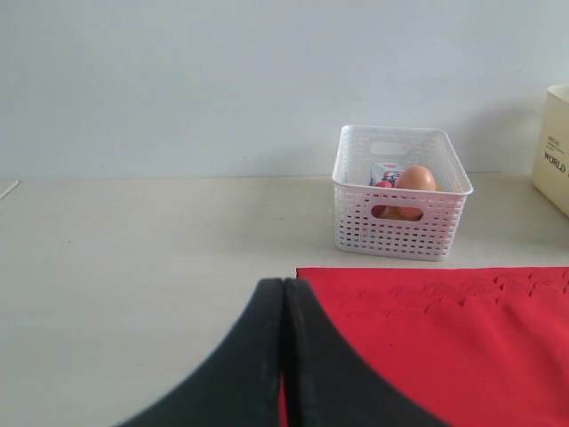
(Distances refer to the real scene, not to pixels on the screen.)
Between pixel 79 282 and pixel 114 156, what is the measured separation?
27.3cm

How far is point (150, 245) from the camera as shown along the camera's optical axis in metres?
0.523

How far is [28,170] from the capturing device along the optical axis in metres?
0.687

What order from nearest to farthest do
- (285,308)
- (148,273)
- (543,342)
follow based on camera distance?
(285,308)
(543,342)
(148,273)

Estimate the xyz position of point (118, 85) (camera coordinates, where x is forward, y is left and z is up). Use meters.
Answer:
(0.636, 0.237, 0.156)

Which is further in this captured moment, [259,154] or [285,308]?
[259,154]

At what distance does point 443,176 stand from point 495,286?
167mm

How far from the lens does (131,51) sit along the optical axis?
0.615 metres

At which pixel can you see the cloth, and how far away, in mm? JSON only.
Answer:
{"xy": [444, 330], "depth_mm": 387}

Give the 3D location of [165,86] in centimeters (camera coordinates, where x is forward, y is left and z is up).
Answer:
(63.8, 17.0, 15.5)

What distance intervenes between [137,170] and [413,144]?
0.427 meters

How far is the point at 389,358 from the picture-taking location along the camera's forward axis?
0.356 metres

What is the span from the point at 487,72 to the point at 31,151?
2.256ft

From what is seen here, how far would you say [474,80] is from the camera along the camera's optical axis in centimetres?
64.1

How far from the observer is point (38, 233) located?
55.0 centimetres

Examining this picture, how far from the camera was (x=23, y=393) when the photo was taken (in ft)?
1.113

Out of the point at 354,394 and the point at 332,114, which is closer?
the point at 354,394

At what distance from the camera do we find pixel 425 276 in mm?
463
